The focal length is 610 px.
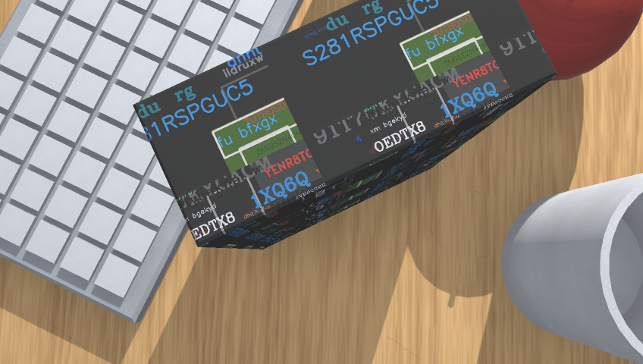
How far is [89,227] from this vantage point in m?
0.300

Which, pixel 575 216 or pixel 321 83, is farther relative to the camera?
pixel 575 216

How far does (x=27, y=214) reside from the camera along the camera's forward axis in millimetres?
300

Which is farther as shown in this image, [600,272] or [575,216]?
[575,216]

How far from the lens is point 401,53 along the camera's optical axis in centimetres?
15.0

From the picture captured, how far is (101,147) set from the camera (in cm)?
30.4

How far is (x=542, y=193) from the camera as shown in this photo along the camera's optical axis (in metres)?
0.320

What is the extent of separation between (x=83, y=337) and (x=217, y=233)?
0.203 metres

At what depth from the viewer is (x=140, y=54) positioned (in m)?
0.313

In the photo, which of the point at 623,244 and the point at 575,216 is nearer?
the point at 575,216

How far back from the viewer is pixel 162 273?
0.308 metres

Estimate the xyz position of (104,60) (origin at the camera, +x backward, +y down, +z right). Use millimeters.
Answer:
(-309, -61, -110)

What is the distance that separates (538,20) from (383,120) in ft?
0.481

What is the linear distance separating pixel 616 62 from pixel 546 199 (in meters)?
0.088

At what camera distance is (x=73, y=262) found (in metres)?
0.298

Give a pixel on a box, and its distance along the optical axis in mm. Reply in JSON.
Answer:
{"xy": [337, 112], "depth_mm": 148}

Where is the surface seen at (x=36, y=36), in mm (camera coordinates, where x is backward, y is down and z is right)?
(-310, -74, -145)

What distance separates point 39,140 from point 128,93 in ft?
0.165
